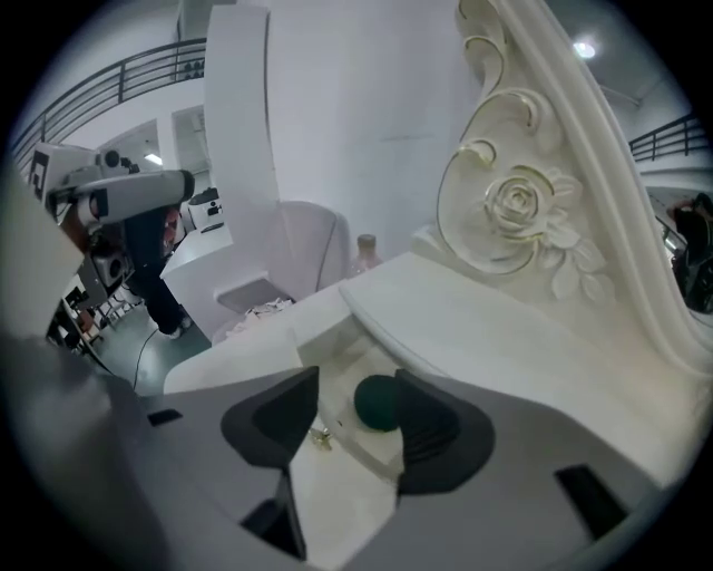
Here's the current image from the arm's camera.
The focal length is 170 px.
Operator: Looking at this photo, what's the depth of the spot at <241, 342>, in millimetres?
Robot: 227 mm
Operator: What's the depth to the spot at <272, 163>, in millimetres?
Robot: 576 mm
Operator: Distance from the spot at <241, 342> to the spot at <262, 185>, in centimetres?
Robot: 67.6 cm
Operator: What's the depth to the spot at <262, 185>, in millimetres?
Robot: 597 mm
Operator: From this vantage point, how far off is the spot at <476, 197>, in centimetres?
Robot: 13.8 cm
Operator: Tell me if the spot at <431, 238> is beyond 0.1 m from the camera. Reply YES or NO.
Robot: YES
